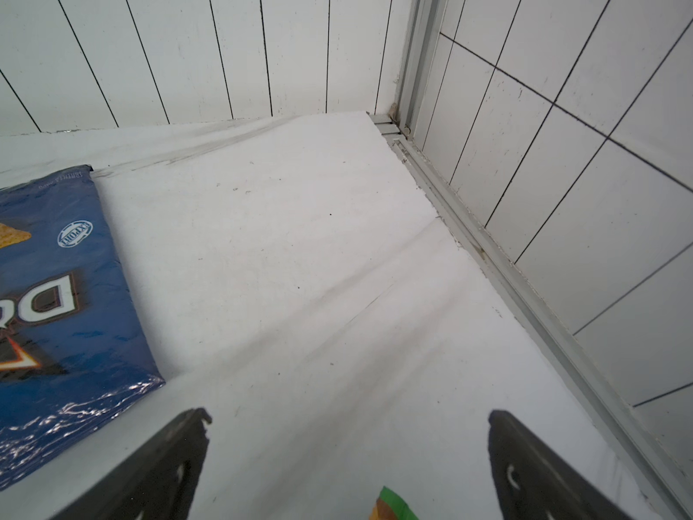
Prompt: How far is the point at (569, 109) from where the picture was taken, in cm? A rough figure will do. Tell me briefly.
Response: The camera is separated from the point at (569, 109) by 24 cm.

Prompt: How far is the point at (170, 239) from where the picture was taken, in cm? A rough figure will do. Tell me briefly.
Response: The camera is separated from the point at (170, 239) by 24 cm.

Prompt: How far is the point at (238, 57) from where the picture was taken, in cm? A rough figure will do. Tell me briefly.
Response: The camera is separated from the point at (238, 57) by 34 cm.

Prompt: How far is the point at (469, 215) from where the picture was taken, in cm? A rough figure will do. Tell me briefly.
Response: The camera is separated from the point at (469, 215) by 36 cm.

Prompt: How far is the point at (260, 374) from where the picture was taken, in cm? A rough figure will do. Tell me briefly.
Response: The camera is separated from the point at (260, 374) by 18 cm.

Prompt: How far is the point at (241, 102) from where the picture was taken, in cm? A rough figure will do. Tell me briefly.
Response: The camera is separated from the point at (241, 102) by 38 cm.

